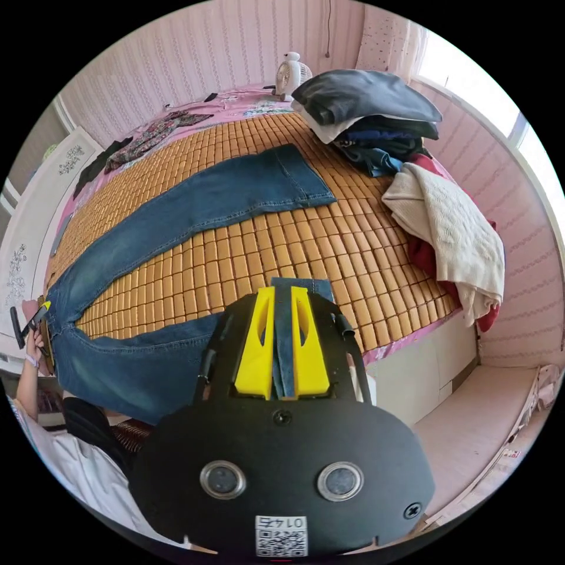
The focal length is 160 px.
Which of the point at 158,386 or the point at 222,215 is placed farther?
the point at 222,215

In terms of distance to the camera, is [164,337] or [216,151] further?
[216,151]

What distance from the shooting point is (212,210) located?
1.009ft

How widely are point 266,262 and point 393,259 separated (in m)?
0.245

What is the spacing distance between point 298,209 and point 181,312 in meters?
0.301

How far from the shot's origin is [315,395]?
0.056m

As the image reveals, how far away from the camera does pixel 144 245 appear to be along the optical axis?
29.5 cm

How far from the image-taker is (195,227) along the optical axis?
29.7cm

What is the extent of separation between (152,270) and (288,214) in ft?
1.013

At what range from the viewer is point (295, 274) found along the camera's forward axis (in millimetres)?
274

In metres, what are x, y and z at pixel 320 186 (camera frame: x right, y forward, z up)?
(0.082, 0.313, 0.220)

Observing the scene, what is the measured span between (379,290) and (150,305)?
439 millimetres

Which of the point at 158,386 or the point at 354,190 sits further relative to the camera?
the point at 354,190

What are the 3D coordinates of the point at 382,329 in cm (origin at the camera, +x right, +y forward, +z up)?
(16.9, 24.4, -7.2)

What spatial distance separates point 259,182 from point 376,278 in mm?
320

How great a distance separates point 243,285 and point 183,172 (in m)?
0.434

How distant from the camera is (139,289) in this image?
275 mm

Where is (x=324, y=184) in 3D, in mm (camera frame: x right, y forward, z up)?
(92, 315, 227)

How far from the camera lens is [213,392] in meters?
0.054

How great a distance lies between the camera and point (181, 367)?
0.735 ft

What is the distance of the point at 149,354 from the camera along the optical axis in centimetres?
23.1
